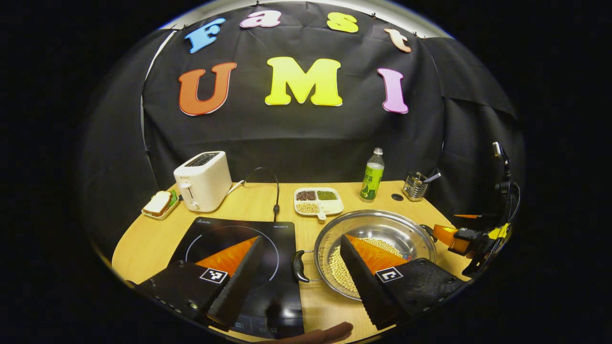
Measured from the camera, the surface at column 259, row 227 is 12.6 inches away.
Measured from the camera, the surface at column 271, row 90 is 22.2 inches away.
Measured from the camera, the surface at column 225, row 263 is 3.5 inches away.
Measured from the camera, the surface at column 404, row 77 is 20.6 inches away.
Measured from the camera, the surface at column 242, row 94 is 21.7 inches away.
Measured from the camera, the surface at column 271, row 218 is 16.4 inches away.
